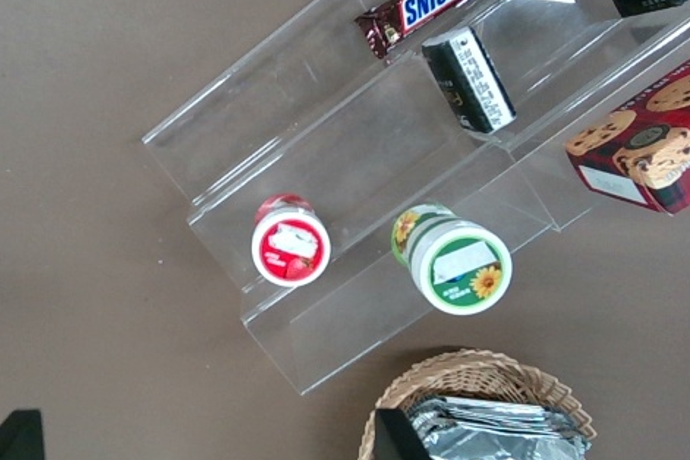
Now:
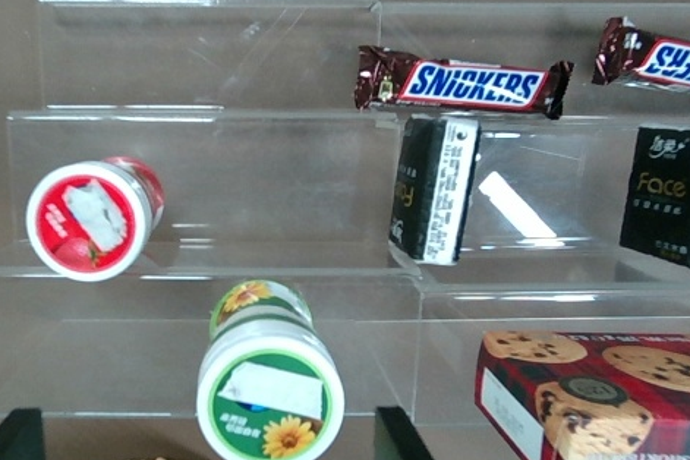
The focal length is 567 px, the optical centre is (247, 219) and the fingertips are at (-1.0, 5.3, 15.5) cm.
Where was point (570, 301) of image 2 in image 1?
[613, 79]
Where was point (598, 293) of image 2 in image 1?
[630, 62]
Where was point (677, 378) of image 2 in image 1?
out of view
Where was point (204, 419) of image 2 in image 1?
[436, 301]
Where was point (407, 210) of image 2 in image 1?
[462, 106]
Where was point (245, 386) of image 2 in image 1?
[445, 270]
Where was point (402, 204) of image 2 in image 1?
[456, 105]
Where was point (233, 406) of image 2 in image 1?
[446, 285]
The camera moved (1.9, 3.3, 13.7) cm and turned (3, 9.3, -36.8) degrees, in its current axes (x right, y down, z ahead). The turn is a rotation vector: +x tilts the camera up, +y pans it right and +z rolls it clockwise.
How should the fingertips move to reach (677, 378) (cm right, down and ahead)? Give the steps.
Same point in image 1: out of view, so can't triangulate
Depth: about 24.0 cm
Right of the camera: about 18.5 cm
Down from the camera: about 6.9 cm
Offset = (right, down, depth) - fingertips = (18.5, 6.9, 24.0) - (-1.0, 5.3, 15.5) = (19.5, 1.6, 8.5) cm
Between the fingers? no
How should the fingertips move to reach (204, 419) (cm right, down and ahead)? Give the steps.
Same point in image 1: (436, 301)
Lens distortion: small
Corrected for the turn = (436, 301) rotated by (-3, -9.3, 36.8) degrees = (253, 394)
Disparity in x = 253 - 204 = 49 px
Pixels from centre = 253 - 247 = 6 px
Depth = (focal length * move right - pixels from centre * move ahead) / disparity = (567 * 1.9 - 6 * 13.7) / 49 = (1077.3 - 82.2) / 49 = 995.1 / 49 = 20.3 cm
Right of the camera = (x - centre x) * depth / focal length = (204 - 247) * 20.3 / 567 = -1.5 cm
Down from the camera = (y - centre y) * depth / focal length = (419 - 219) * 20.3 / 567 = 7.2 cm
Offset = (right, down, depth) - fingertips = (-1.5, 7.2, 20.3) - (-1.0, 5.3, 15.5) = (-0.5, 1.9, 4.8) cm
Between the fingers? no
